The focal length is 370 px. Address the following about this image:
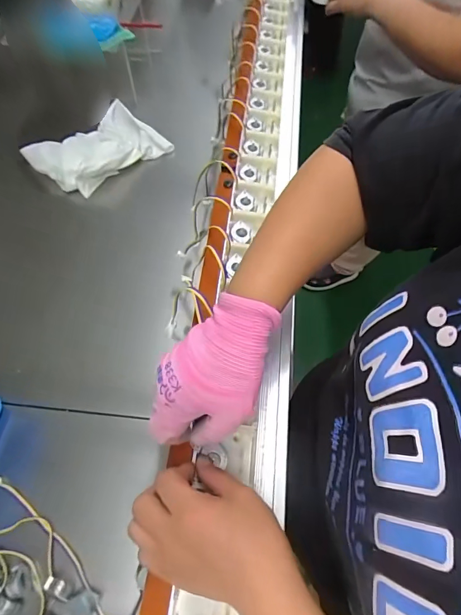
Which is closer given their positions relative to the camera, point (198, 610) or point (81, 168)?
point (198, 610)

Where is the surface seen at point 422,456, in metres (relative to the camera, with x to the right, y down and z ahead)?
(0.101, 0.078, 0.197)

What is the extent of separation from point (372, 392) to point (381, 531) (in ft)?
0.253

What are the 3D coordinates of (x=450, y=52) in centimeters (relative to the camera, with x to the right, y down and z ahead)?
(35.3, -41.0, 60.2)

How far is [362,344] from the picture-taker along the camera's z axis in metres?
0.263

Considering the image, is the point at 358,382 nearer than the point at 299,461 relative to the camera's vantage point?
Yes

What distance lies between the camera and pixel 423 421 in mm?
203

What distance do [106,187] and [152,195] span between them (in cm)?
24.1

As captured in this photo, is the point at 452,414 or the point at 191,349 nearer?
the point at 452,414

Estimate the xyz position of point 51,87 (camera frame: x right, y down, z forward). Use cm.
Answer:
(-40.1, -49.2, 83.6)

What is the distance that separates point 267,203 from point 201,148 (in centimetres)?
63.8

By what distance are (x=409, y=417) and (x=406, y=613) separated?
0.092 meters

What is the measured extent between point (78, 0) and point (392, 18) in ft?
1.892

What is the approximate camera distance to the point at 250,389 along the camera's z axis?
10.35 inches

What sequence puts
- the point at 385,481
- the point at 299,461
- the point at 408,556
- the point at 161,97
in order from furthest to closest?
the point at 161,97 → the point at 299,461 → the point at 385,481 → the point at 408,556

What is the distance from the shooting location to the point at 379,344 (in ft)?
0.805

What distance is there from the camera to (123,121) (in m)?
0.766

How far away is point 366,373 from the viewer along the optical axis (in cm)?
24.9

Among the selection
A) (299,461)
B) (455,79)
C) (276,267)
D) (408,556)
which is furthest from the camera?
(455,79)

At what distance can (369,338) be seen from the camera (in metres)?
0.257

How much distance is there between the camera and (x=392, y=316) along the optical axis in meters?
0.245

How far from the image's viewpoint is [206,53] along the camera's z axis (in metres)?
1.262

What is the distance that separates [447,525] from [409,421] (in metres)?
0.051
